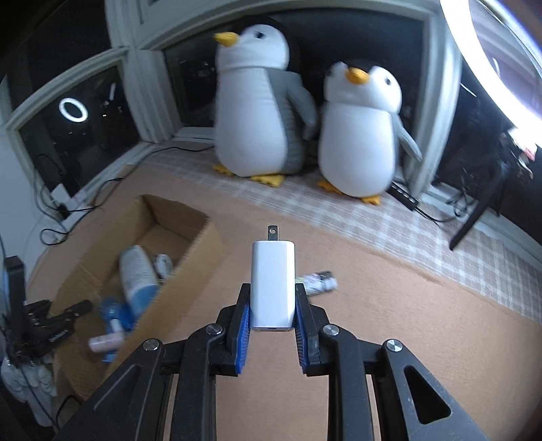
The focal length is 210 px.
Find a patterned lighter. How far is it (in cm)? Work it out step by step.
Location: (318, 281)
Edges: (314, 273), (319, 294)
Apparent span = √((319 - 314)² + (294 - 273)²) = 22 px
Actual span ≈ 2.4 cm
Depth = focal length × actual span / apparent span = 210 × 2.4 / 22 = 22.9 cm
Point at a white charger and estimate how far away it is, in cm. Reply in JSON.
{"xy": [272, 281], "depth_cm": 10.3}
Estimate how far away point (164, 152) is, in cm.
51.9
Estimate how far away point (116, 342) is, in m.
0.165
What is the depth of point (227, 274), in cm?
25.0
